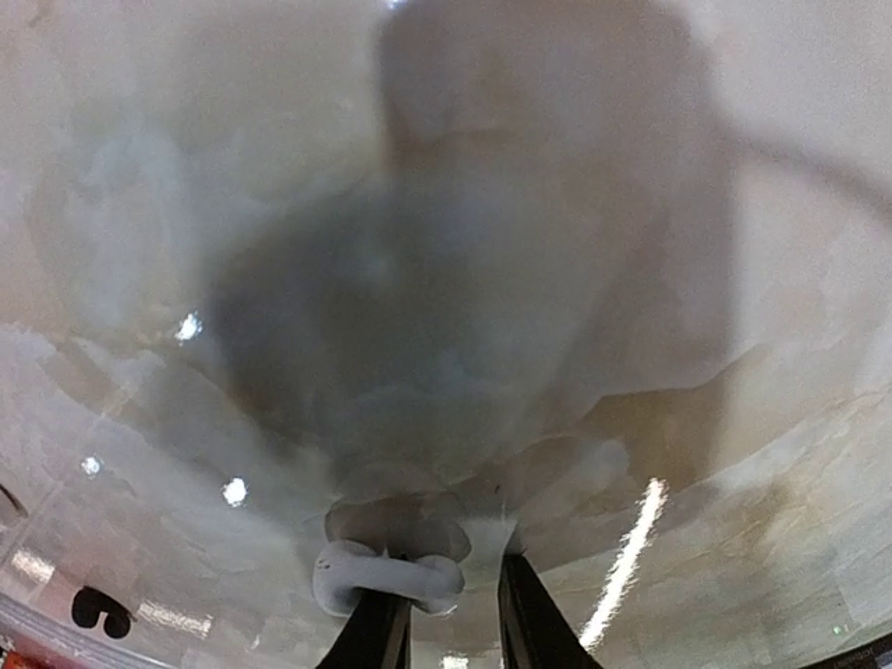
- finger-to-black earbud gap: 16 centimetres
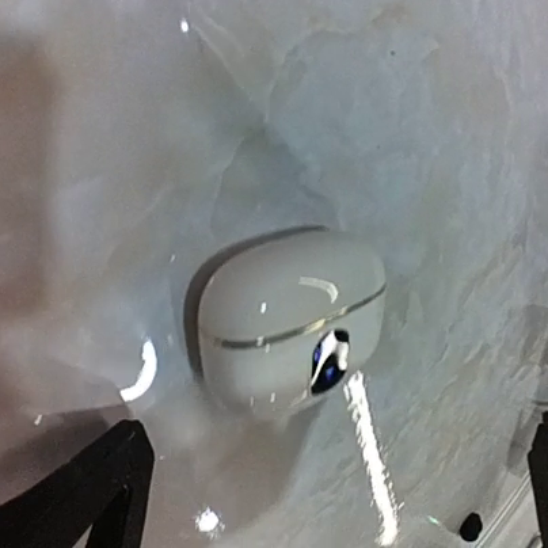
- finger-to-white charging case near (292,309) gap: 3 centimetres
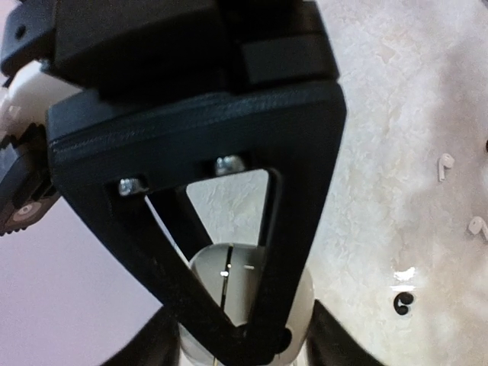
- finger-to-white earbud near (446,162) gap: 28 centimetres
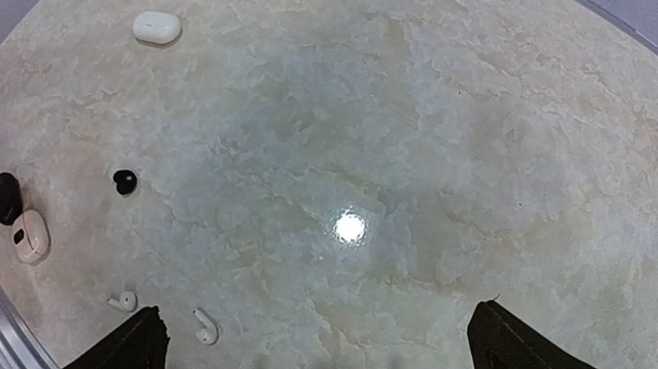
- finger-to-white earbud near (125,302) gap: 26 centimetres
